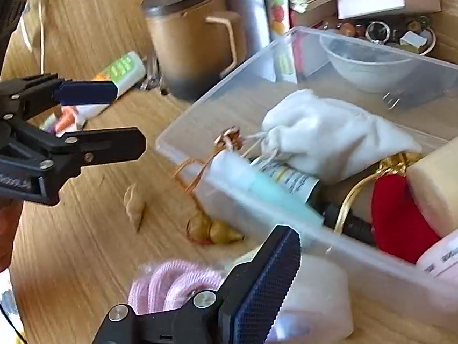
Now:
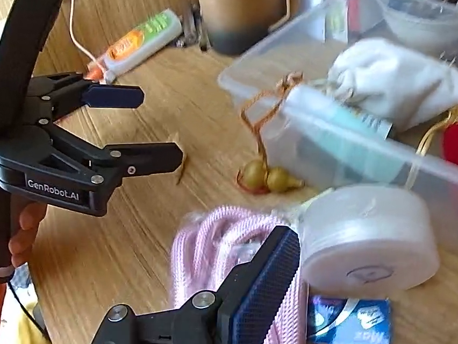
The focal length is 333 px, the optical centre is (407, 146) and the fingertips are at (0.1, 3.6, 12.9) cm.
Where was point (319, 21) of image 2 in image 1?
[268, 63]
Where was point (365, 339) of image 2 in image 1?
out of view
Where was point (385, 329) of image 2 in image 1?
out of view
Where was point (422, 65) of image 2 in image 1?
[345, 121]
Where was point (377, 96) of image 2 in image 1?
[302, 155]
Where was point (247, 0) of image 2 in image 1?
[195, 47]
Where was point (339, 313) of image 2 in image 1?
out of view
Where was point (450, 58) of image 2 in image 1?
[394, 99]
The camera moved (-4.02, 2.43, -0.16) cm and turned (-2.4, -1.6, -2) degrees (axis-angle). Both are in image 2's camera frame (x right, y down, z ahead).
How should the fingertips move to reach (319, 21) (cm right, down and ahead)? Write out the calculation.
Match in image 1: (268, 63)
Lens distortion: too large to triangulate
Depth by eye ≈ 23.6 cm
Right of the camera ≈ -6.8 cm
Down from the camera ≈ -9.6 cm
From the fingertips = (right, down, depth) - fingertips = (-6.8, -9.6, 23.6) - (0.1, 3.6, 12.9) = (-6.9, -13.2, 10.7) cm
Is that point where the fingertips would close? no
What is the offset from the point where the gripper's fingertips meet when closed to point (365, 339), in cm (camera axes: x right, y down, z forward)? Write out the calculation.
Match in image 1: out of view, so can't triangulate
Depth by eye ≈ 14.6 cm
Right of the camera ≈ -2.1 cm
Down from the camera ≈ 9.7 cm
From the fingertips = (right, down, depth) - fingertips = (-2.1, 9.7, 14.6) - (0.1, 3.6, 12.9) = (-2.2, 6.1, 1.7) cm
Is that point where the fingertips would close? no
